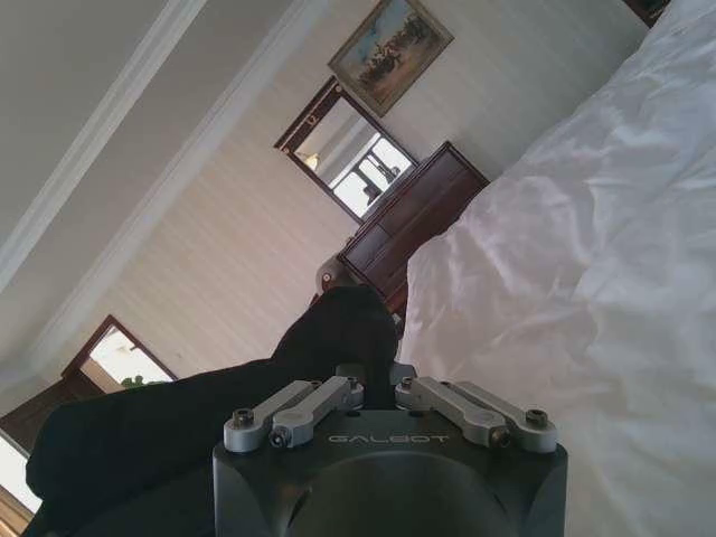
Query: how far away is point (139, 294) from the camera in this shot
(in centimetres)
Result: 409.3 cm
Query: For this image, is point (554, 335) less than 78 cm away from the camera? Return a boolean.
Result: True
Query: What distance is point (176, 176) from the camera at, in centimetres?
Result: 378.7 cm
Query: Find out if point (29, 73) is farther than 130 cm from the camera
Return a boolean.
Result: True
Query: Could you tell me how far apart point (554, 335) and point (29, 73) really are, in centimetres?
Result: 275.7 cm
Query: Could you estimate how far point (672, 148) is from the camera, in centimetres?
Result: 59.6 cm
